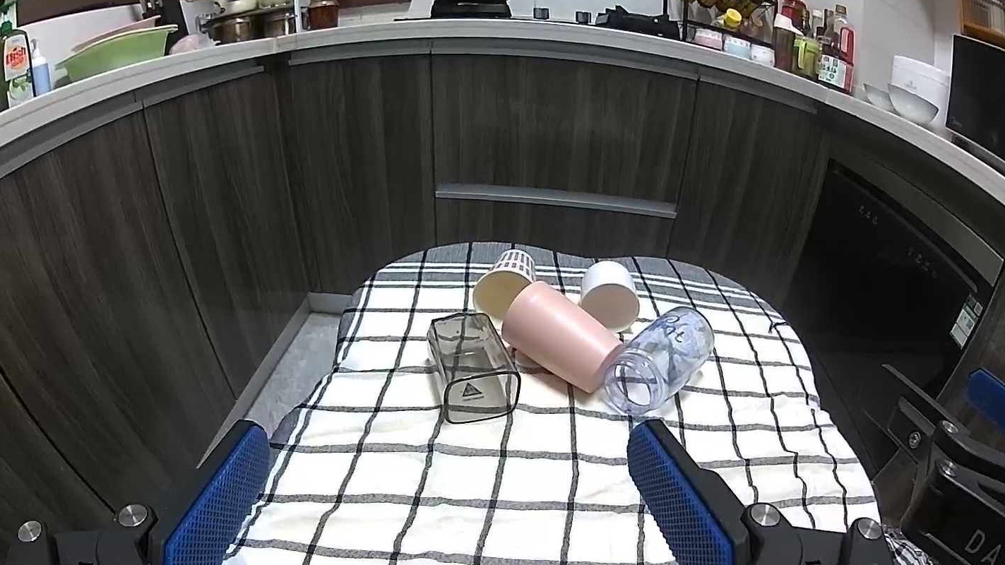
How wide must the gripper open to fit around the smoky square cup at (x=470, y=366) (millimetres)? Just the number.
63
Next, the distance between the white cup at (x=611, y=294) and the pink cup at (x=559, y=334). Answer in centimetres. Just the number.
9.9
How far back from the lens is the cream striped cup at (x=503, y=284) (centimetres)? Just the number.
46.3
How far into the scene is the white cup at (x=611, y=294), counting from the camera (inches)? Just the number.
17.7
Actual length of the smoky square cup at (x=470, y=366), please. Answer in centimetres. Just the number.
10.4
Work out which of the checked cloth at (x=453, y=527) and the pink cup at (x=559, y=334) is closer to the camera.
checked cloth
